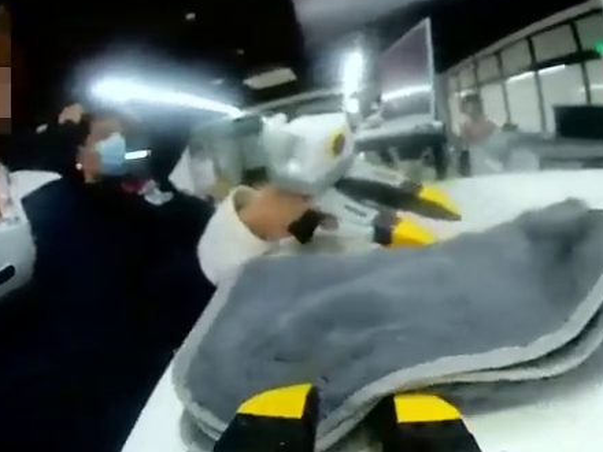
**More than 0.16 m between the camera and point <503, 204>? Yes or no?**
Yes.

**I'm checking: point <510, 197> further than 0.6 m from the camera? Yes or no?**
No.

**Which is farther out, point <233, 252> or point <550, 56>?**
Point <550, 56>.

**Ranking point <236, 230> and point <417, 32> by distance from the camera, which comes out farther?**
Point <417, 32>.

